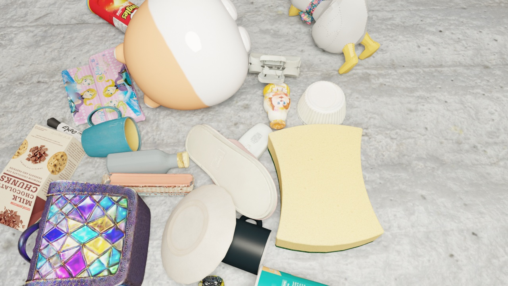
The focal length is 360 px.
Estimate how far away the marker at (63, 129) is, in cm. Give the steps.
Opposite edges: (47, 120), (81, 137)
Actual span across the view ≈ 8.7 cm
Span in the image = √((81 − 47)² + (137 − 120)²) = 38 px
Distance = focal length × actual span ÷ span in the image = 360 × 8.7 ÷ 38 = 82.4 cm
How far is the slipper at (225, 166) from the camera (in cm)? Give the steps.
Opposite edges: (195, 125), (272, 214)
Actual span across the view ≈ 24.2 cm
Span in the image = √((272 − 195)² + (214 − 125)²) = 118 px
Distance = focal length × actual span ÷ span in the image = 360 × 24.2 ÷ 118 = 73.8 cm
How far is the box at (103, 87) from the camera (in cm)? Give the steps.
Opposite edges: (112, 48), (138, 122)
Actual span across the view ≈ 18.9 cm
Span in the image = √((138 − 112)² + (122 − 48)²) = 78 px
Distance = focal length × actual span ÷ span in the image = 360 × 18.9 ÷ 78 = 87.2 cm
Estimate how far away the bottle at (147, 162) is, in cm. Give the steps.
Opposite edges: (106, 161), (189, 161)
Actual span across the view ≈ 17.5 cm
Span in the image = 189 − 106 = 83 px
Distance = focal length × actual span ÷ span in the image = 360 × 17.5 ÷ 83 = 75.9 cm
